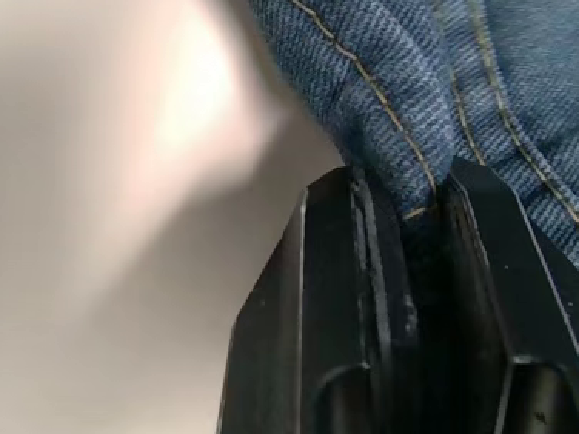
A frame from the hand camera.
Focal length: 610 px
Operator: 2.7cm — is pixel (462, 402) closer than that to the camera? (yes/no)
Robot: No.
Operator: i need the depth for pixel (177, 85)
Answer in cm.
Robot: Roughly 10.3cm.
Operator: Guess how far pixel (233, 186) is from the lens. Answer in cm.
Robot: Roughly 10.7cm.
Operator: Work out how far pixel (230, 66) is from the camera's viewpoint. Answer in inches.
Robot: Roughly 4.1in.
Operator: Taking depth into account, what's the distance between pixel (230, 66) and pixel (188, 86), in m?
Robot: Roughly 0.008m.
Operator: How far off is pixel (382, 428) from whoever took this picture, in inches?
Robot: Roughly 2.4in.
